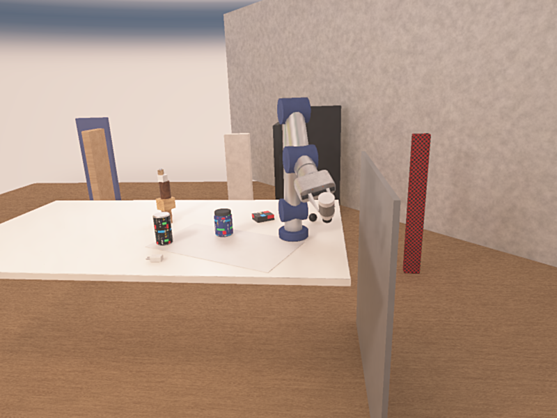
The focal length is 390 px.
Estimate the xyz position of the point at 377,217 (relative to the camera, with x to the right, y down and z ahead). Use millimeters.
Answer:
(367, 30, 1425)

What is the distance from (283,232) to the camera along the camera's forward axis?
4.989 ft

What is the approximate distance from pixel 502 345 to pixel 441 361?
38.9 centimetres

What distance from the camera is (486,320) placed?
2.281m

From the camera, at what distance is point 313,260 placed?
52.97 inches

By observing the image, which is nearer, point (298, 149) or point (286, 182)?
point (298, 149)

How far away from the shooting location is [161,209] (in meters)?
1.792

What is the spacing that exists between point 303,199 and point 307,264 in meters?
0.251

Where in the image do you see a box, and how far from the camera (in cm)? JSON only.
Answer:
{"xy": [262, 217], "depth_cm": 175.7}

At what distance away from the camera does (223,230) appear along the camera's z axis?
1.574 meters

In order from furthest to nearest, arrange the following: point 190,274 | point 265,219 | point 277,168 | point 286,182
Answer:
point 277,168
point 265,219
point 286,182
point 190,274

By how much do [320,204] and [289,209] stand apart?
376mm

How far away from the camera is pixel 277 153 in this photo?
105.24 inches

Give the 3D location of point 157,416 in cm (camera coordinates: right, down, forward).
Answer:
(-52.9, 90.5, 167.7)

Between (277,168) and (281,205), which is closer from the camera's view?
(281,205)

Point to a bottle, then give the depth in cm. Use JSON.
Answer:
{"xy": [326, 206], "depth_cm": 111.2}

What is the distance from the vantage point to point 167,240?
1515 millimetres

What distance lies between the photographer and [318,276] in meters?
1.233

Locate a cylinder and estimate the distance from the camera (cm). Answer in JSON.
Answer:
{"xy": [165, 190], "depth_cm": 177.7}

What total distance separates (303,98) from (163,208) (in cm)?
83.9
